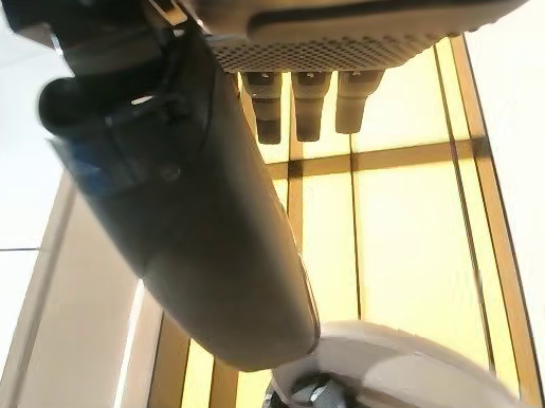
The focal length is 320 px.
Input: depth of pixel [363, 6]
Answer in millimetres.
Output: 64
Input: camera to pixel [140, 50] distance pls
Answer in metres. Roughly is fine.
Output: 0.05
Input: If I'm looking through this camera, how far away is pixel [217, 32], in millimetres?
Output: 74
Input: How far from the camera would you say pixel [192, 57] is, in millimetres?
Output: 61
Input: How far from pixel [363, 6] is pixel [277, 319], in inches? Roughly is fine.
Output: 3
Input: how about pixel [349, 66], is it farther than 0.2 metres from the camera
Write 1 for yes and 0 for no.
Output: 0
